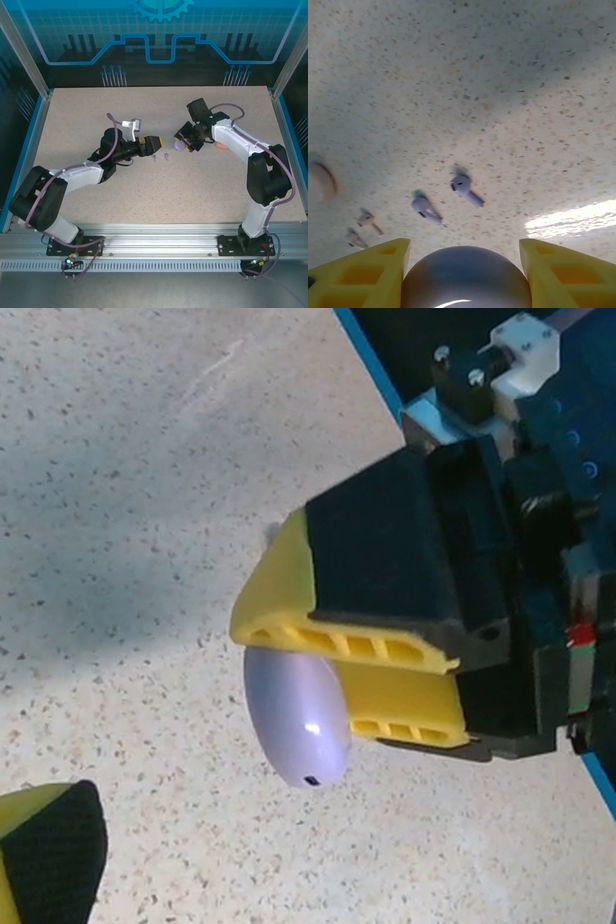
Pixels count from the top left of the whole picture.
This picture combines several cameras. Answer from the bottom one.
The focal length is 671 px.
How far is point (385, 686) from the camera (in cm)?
21.3
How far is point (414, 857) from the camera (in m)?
0.378
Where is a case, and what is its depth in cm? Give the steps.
Location: (297, 715)
Opposite edges: (290, 654), (307, 786)
Span in the image = sqrt((307 - 290)^2 + (786 - 654)^2) = 133 px
Actual span ≈ 3.8 cm
Distance = focal length * actual span / span in the image = 671 * 3.8 / 133 = 19.2 cm
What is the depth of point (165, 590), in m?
0.329
